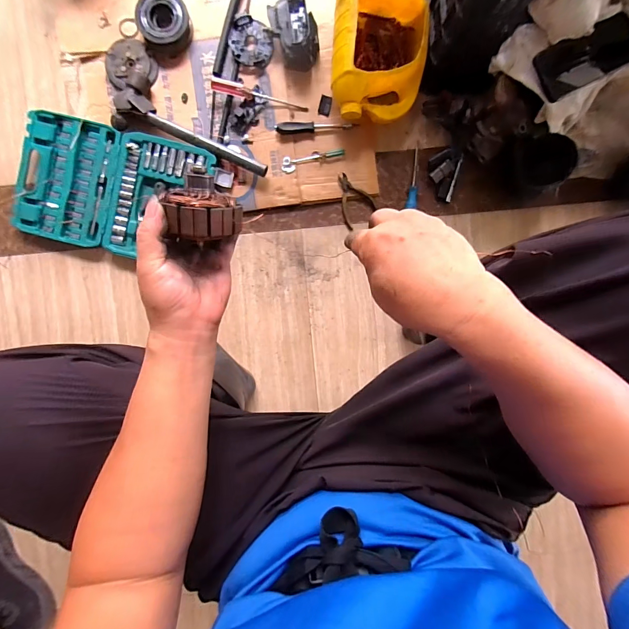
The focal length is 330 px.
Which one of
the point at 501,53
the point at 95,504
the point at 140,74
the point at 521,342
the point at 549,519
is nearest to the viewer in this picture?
the point at 521,342

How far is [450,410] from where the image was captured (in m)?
0.370

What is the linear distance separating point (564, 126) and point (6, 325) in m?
1.189

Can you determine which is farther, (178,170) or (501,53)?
(178,170)

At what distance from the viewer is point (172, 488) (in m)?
0.290

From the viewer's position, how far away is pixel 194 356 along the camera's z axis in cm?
30.6

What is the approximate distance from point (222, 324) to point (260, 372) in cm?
13.6

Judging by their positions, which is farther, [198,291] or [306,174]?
[306,174]

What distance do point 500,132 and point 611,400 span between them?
1.946 ft

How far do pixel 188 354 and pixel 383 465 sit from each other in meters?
0.245

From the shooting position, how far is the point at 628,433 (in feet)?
0.762

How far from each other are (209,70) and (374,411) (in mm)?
765

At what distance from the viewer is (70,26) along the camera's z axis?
2.251 ft

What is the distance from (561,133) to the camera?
596mm

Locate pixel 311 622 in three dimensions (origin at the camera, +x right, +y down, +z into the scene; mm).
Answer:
(-2, 198, 221)

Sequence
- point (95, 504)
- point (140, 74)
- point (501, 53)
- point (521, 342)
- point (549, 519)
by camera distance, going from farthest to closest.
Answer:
point (140, 74) > point (501, 53) > point (549, 519) > point (95, 504) > point (521, 342)

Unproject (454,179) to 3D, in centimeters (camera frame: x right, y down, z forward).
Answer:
(30.8, -29.9, 72.2)

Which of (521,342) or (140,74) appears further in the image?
(140,74)

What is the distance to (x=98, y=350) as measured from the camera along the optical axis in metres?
0.397

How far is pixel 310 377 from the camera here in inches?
29.78

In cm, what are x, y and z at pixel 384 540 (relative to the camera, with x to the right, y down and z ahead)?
(6.5, 21.0, 31.8)

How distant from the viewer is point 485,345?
22.0cm

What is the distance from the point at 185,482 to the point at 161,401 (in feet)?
0.250
